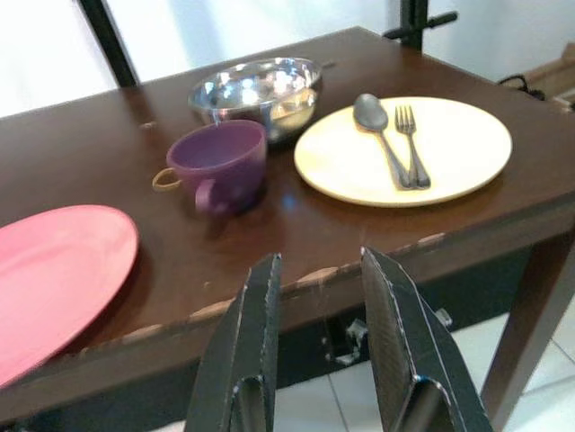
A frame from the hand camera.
I need to know if the spoon seen at 378,125 is closer than 0.2m to the camera.
Options: Yes | No
No
Looking at this photo, what's the depth of the fork seen at 411,144?
Options: 0.174m | 0.262m | 0.394m
0.394m
depth from camera for point 393,412
Options: 0.077m | 0.043m
0.077m
